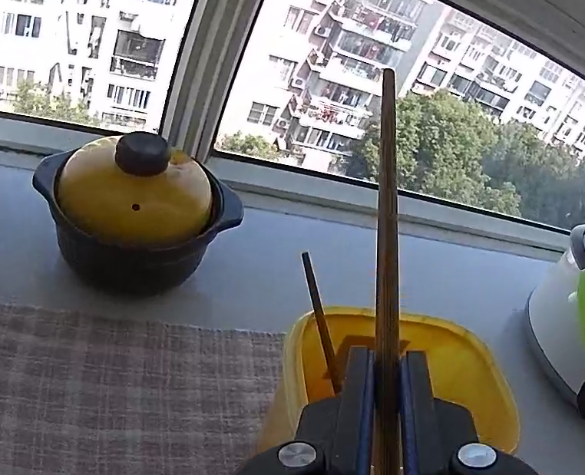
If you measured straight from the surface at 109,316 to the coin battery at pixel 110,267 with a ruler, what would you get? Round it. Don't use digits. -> not in the image
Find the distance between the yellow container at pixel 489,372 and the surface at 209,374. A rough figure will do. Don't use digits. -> two hundred twenty-three millimetres
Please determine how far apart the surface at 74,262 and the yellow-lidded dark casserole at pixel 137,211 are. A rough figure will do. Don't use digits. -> eighty-four millimetres
